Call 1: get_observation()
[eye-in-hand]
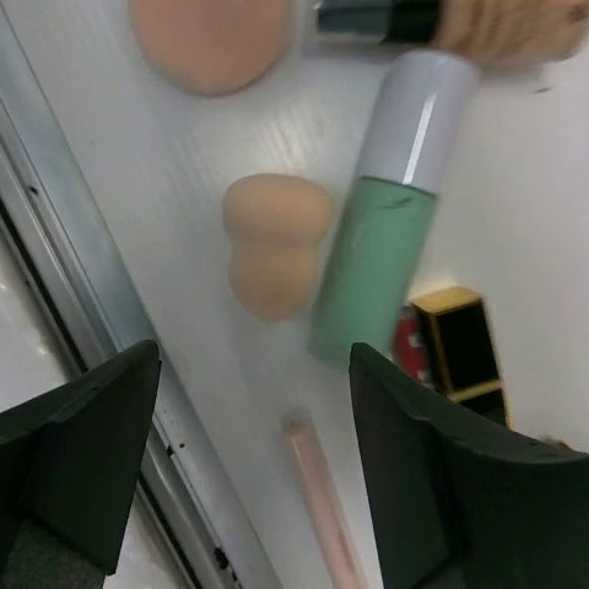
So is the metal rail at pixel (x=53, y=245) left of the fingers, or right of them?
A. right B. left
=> B
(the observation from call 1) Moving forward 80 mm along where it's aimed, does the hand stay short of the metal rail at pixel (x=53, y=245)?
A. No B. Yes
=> A
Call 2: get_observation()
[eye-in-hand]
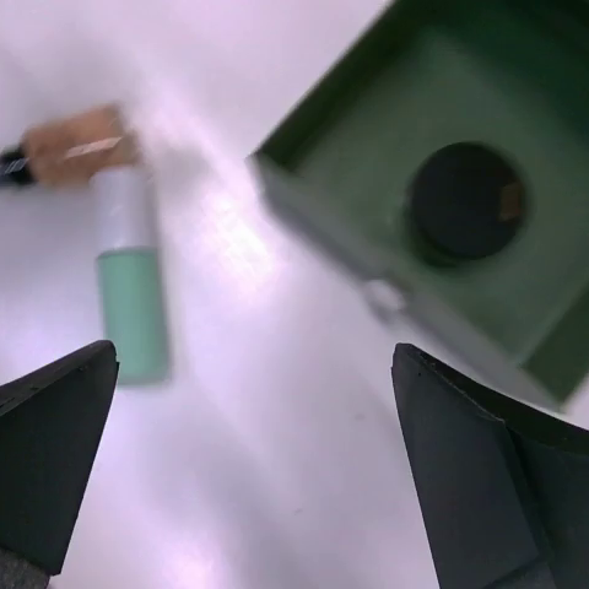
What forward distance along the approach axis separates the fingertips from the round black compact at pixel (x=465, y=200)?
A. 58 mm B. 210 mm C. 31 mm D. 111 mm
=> D
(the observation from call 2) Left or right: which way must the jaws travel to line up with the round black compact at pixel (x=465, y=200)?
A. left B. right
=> B
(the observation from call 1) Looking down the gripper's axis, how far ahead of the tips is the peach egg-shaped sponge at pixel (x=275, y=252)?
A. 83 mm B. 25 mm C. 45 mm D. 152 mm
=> C
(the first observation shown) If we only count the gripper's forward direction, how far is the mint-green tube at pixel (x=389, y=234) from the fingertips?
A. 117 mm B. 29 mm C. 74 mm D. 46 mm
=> D
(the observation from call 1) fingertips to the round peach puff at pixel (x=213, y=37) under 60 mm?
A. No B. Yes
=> A
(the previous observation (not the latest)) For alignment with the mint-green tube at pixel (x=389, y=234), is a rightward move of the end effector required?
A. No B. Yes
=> B
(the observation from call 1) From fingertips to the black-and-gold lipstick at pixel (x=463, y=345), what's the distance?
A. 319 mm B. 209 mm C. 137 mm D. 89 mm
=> D
